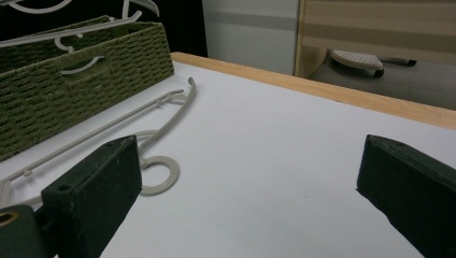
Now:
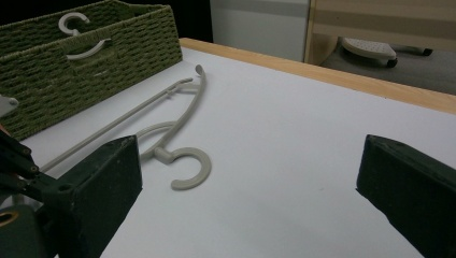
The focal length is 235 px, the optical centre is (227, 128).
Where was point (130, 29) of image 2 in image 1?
[123, 46]
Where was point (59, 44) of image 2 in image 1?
[54, 61]
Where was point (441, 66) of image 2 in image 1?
[425, 76]
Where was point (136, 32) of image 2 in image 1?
[128, 49]
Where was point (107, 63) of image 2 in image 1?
[100, 79]
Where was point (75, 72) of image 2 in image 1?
[69, 88]
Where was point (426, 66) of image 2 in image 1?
[411, 76]
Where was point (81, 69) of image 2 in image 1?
[74, 85]
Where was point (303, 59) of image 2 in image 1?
[294, 71]
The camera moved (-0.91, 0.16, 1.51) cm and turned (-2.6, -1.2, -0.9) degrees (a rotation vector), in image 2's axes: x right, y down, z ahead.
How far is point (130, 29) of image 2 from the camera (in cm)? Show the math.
Same point in image 1: (123, 46)
Lens distortion: small
With the camera's turn undone = (123, 46) rotated by (2.6, 1.2, 0.9) degrees = (128, 33)
Parallax in y = 33 - 29 = 4 px, too small to triangulate
Estimated depth ≈ 44.2 cm
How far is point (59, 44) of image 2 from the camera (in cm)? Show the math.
Same point in image 1: (54, 61)
Lens distortion: small
With the camera's turn undone = (54, 61) rotated by (2.6, 1.2, 0.9) degrees = (60, 48)
Parallax in y = 48 - 44 = 4 px, too small to triangulate
Estimated depth ≈ 36.5 cm
